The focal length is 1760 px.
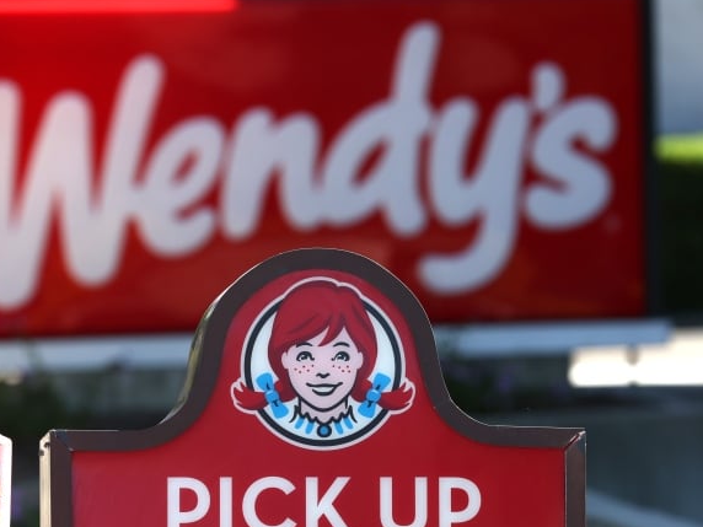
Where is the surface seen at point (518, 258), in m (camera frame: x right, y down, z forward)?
(1.07, -0.03, 11.34)

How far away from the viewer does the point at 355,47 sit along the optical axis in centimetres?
1120

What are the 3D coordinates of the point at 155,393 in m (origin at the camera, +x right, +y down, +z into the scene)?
(-1.26, 0.83, 11.27)

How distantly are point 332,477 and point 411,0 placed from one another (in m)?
7.24

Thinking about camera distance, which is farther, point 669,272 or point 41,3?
point 669,272

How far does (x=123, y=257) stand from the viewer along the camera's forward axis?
11109 millimetres

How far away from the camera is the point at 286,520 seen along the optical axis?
4.32 m

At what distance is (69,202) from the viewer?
11.0 m

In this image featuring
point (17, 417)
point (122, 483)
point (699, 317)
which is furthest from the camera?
point (699, 317)

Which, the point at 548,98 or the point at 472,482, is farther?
the point at 548,98

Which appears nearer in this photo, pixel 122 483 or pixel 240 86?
pixel 122 483

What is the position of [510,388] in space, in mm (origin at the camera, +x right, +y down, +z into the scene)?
(991, 780, 10953)

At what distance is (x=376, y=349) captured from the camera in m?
4.35

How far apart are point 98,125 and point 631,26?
345cm

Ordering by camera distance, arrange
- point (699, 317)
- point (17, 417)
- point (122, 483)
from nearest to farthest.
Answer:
1. point (122, 483)
2. point (17, 417)
3. point (699, 317)

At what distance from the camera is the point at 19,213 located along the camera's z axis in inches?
432

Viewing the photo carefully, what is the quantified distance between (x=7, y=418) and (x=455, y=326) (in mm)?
2882

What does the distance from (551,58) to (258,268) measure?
23.8ft

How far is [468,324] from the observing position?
37.0ft

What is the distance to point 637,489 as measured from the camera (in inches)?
381

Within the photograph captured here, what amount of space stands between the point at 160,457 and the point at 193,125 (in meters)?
6.90

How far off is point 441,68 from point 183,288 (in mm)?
2155

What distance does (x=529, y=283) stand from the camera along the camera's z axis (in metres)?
11.4
